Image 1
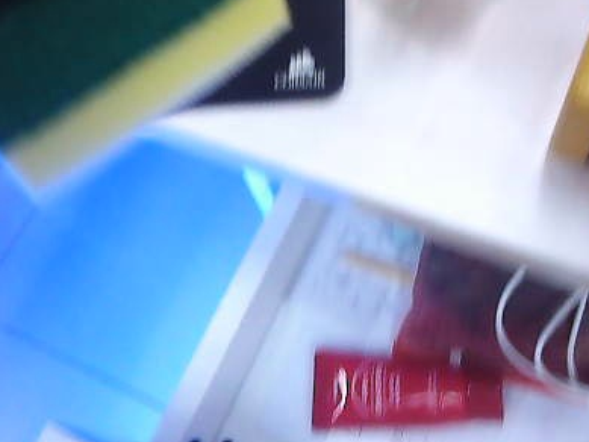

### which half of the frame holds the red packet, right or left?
right

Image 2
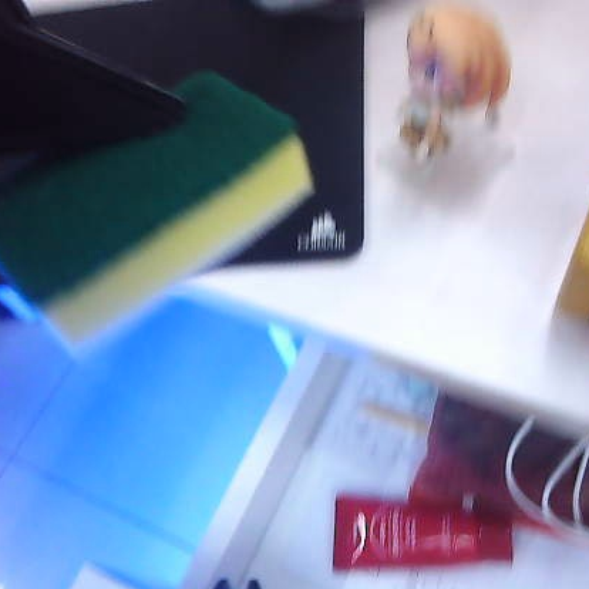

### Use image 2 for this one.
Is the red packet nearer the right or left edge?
right

